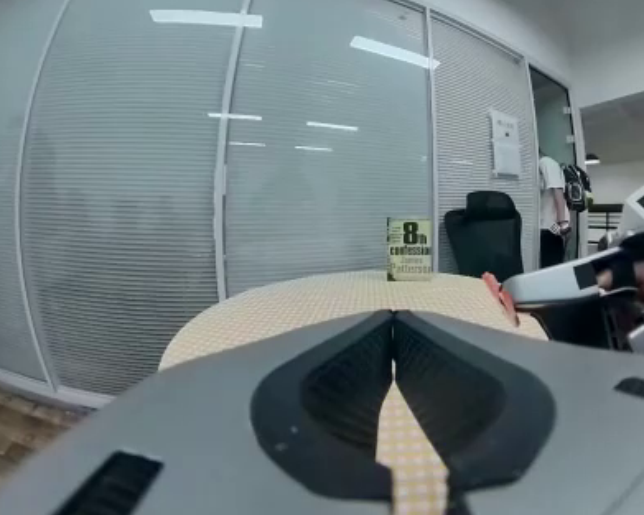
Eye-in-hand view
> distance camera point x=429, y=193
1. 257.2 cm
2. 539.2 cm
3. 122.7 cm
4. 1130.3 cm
3
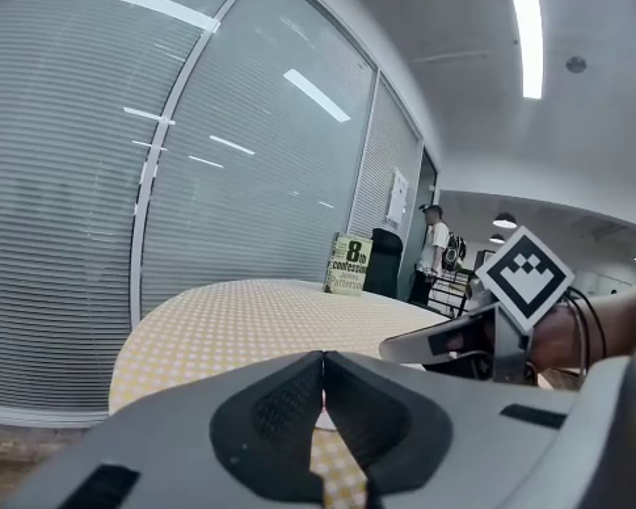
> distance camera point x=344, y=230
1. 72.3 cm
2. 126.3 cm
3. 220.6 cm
2
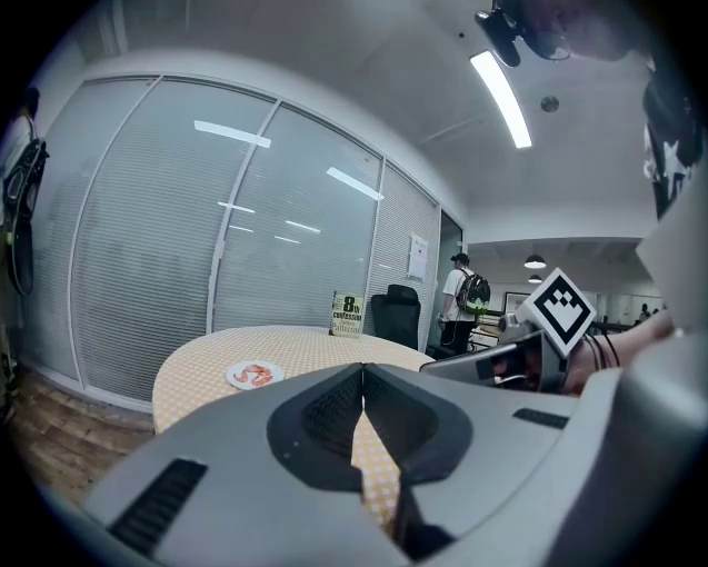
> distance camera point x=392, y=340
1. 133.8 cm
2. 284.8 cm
1
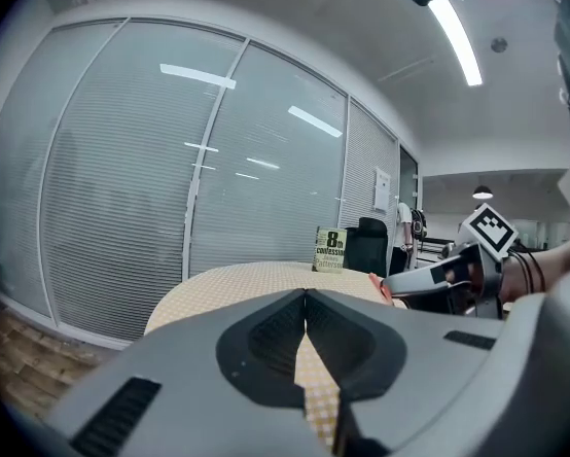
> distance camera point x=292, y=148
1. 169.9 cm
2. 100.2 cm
2
